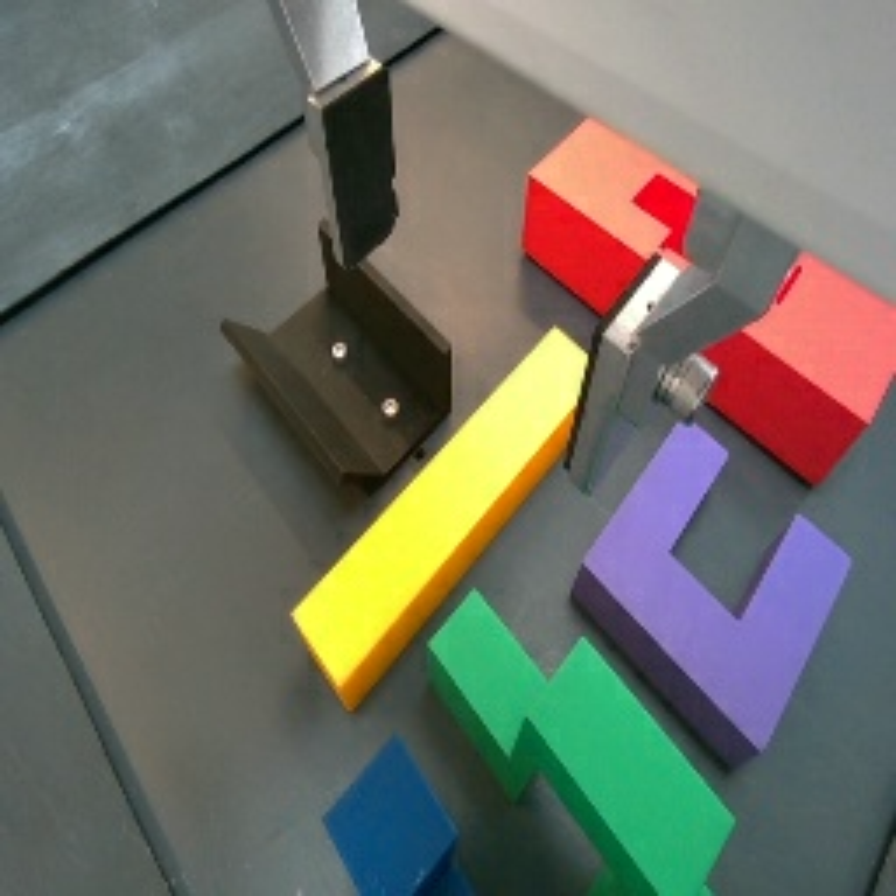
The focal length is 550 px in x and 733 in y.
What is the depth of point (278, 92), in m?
0.475
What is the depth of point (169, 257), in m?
0.419
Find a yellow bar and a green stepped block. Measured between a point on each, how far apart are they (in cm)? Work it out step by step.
Yellow bar: pixel (369, 607), depth ≈ 26.1 cm
Green stepped block: pixel (656, 827), depth ≈ 16.5 cm
Offset in the image plane ≈ 10.4 cm
Depth offset = 26.1 - 16.5 = 9.6 cm
Distance = sqrt(offset in the image plane^2 + depth offset^2) = sqrt(10.4^2 + 9.6^2) = 14.2 cm
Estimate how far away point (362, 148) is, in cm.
15.0
